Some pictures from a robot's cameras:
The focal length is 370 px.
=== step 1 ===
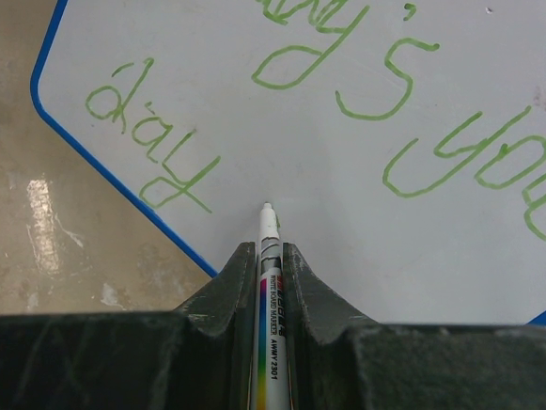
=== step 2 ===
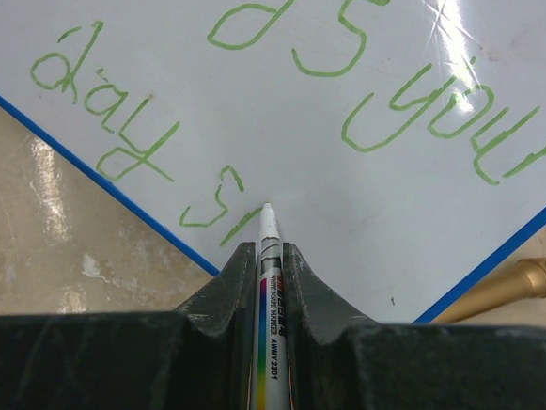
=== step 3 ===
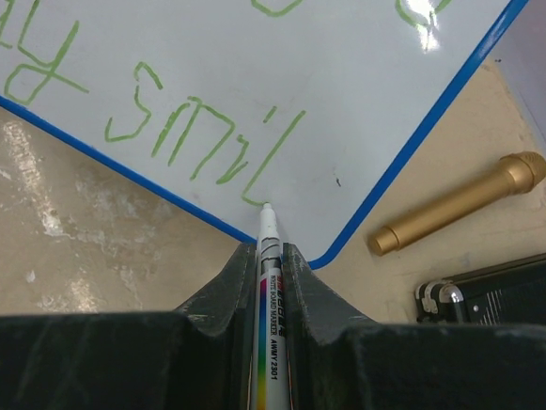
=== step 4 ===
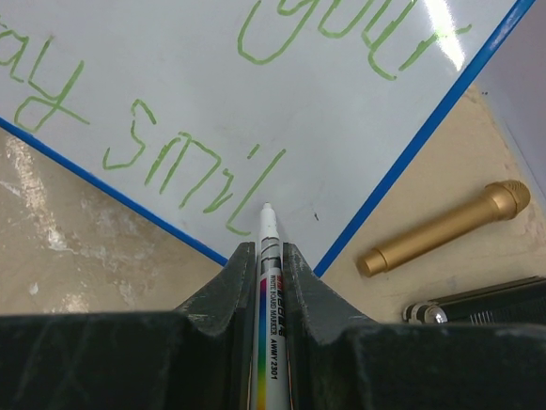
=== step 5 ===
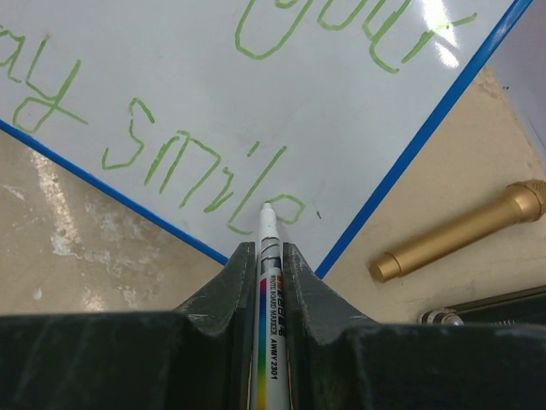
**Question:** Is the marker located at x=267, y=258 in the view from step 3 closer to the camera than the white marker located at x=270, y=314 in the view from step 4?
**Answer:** No

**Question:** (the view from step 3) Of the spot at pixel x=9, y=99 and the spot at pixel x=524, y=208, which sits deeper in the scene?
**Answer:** The spot at pixel x=524, y=208

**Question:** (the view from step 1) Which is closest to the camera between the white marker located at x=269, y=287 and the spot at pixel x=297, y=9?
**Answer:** The white marker located at x=269, y=287

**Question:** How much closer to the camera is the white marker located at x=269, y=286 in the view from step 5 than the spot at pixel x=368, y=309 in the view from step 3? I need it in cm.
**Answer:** 26.8 cm

